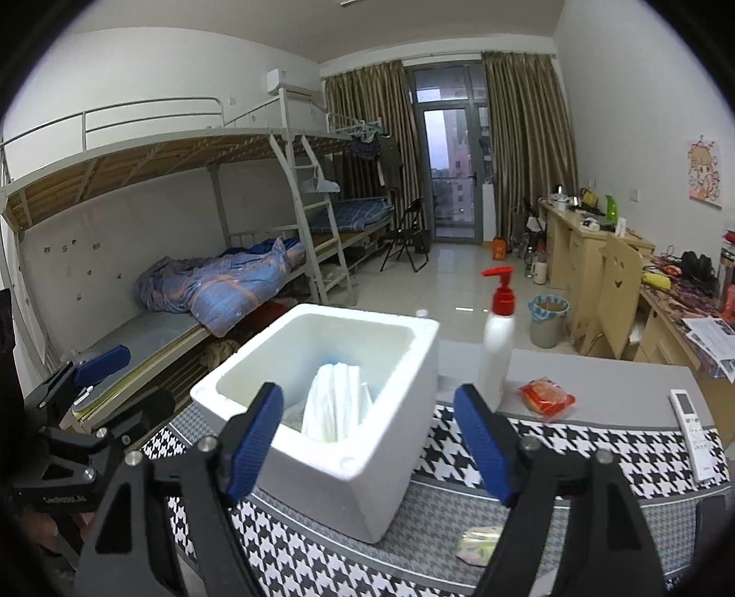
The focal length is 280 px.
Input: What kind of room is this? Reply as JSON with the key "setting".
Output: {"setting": "a dorm-style bedroom with bunk beds and desks"}
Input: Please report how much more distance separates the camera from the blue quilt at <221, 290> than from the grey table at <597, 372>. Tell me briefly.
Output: Roughly 95 cm.
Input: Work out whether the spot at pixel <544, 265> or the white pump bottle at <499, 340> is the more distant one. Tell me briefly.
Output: The spot at pixel <544, 265> lies farther out.
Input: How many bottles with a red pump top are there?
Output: There is one bottle with a red pump top.
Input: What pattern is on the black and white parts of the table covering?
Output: A houndstooth check
